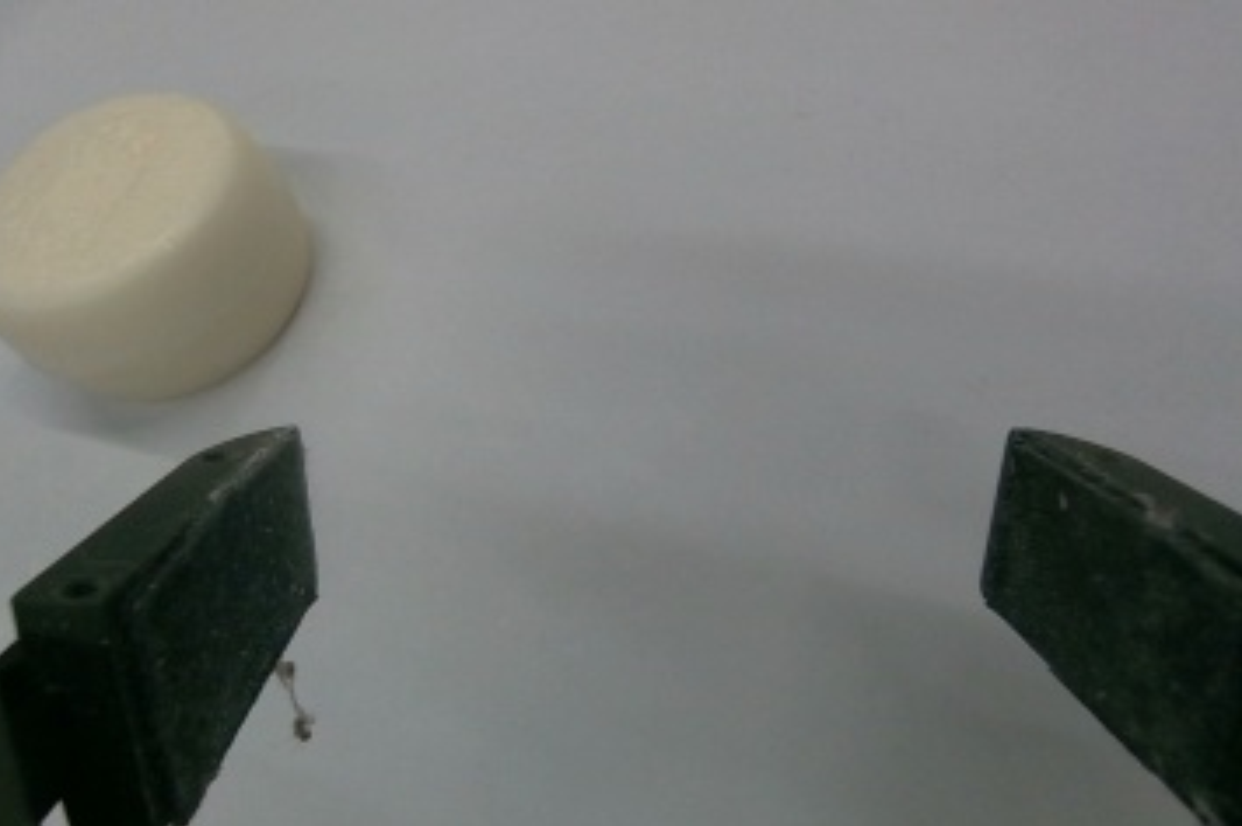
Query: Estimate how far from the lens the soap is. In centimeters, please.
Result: 14.4 cm
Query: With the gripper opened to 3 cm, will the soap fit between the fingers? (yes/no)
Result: no
